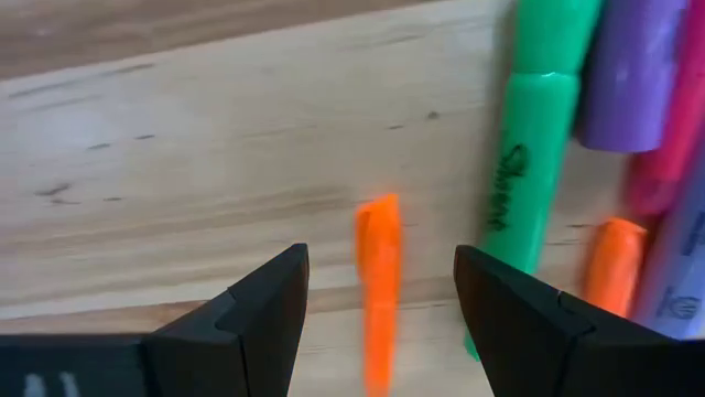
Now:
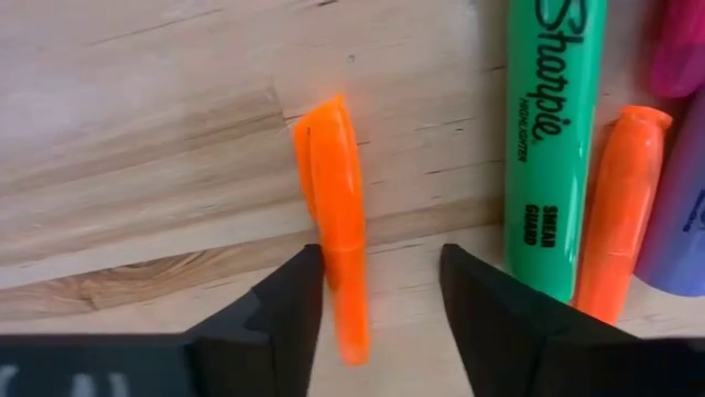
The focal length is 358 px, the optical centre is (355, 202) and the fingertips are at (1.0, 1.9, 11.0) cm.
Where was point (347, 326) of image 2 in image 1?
[374, 363]
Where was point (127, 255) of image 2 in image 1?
[208, 292]
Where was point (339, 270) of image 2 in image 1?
[375, 317]
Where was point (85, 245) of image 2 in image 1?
[179, 282]
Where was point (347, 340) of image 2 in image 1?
[373, 375]
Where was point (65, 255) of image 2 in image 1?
[160, 288]
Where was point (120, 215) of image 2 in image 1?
[211, 262]
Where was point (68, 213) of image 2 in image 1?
[173, 258]
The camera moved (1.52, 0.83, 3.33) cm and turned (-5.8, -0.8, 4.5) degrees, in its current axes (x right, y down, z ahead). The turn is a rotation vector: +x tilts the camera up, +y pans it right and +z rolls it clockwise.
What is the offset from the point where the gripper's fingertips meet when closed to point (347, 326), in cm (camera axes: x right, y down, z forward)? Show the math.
In image 1: (374, 363)
Lens distortion: small
With the camera's turn undone = (374, 363) rotated by (5.8, 0.8, -4.5) degrees = (389, 319)
Disparity in x = 389 - 347 = 42 px
Pixels from centre = 389 - 355 = 34 px
Depth = (focal length × move right - pixels from centre × move ahead) / disparity = (358 × 1.52 - 34 × 3.33) / 42 = (544.16 - 113.22) / 42 = 430.94 / 42 = 10.3 cm
Right of the camera = (x - centre x) × depth / focal length = (347 - 355) × 10.3 / 358 = -0.2 cm
Down from the camera = (y - centre y) × depth / focal length = (326 - 202) × 10.3 / 358 = 3.6 cm
Offset = (right, down, depth) - fingertips = (-0.2, 3.6, 10.3) - (1.0, 1.9, 11.0) = (-1.2, 1.7, -0.7) cm
Between the fingers? maybe
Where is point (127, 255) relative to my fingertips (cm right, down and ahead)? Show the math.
In image 1: (208, 292)
Lens distortion: small
With the camera's turn undone = (208, 292) rotated by (5.8, 0.8, -4.5) degrees = (223, 265)
Disparity in x = 223 - 127 = 96 px
Pixels from centre = 223 - 355 = -132 px
Depth = (focal length × move right - pixels from centre × move ahead) / disparity = (358 × 1.52 - (-132) × 3.33) / 96 = (544.16 - (-439.56)) / 96 = 983.72 / 96 = 10.2 cm
Right of the camera = (x - centre x) × depth / focal length = (127 - 355) × 10.2 / 358 = -6.5 cm
Down from the camera = (y - centre y) × depth / focal length = (255 - 202) × 10.2 / 358 = 1.5 cm
Offset = (right, down, depth) - fingertips = (-6.5, 1.5, 10.2) - (1.0, 1.9, 11.0) = (-7.5, -0.4, -0.8) cm
Between the fingers? no
